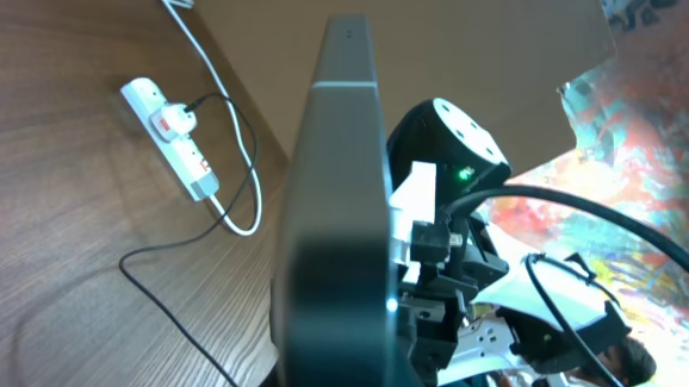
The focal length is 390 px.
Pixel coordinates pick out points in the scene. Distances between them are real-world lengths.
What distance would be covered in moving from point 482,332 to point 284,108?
69.9cm

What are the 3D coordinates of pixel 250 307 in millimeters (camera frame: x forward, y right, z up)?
(620, -150, -183)

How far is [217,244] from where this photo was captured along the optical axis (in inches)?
24.12

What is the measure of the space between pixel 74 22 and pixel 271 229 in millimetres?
459

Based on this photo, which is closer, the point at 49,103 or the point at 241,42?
the point at 49,103

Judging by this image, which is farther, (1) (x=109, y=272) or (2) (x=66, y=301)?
(1) (x=109, y=272)

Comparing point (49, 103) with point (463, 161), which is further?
point (49, 103)

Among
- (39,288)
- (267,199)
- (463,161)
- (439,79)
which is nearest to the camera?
(463,161)

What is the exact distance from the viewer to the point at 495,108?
35.73 inches

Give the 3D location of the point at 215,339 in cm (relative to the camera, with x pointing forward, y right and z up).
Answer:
(52.4, -17.5, -19.8)

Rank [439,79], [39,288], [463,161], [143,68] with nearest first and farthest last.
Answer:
1. [463,161]
2. [39,288]
3. [143,68]
4. [439,79]

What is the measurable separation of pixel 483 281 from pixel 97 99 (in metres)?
0.53

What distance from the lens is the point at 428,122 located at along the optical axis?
0.23 meters

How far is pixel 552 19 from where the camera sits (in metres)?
0.83

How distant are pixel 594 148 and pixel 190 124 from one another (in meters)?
2.28

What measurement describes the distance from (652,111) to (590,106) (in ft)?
1.06

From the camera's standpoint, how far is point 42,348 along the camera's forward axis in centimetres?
34.2

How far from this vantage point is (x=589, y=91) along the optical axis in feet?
6.80

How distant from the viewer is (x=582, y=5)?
818mm

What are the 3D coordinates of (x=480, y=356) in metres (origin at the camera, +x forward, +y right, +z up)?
(0.466, 0.165, -0.198)

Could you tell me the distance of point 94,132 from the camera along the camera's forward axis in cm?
49.1

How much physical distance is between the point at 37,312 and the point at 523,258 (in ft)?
1.44

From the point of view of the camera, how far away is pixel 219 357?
0.52 meters
